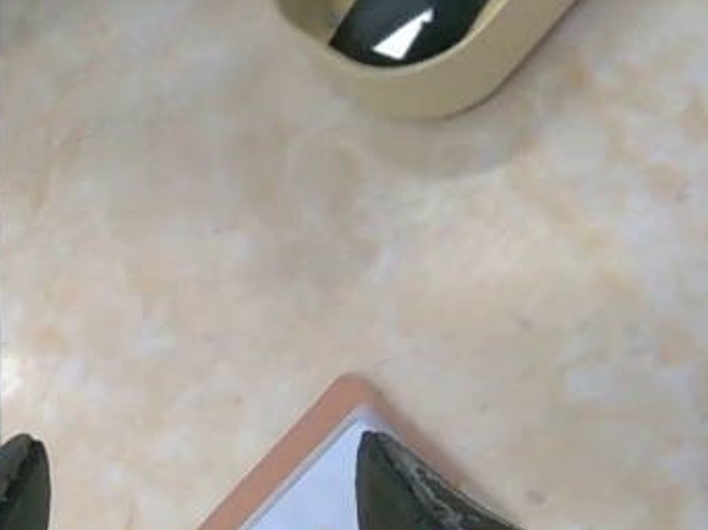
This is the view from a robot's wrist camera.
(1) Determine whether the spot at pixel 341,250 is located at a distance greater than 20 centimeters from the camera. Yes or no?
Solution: yes
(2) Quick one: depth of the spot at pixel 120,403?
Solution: 36.2 centimeters
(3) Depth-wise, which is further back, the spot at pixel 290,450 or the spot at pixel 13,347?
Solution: the spot at pixel 13,347
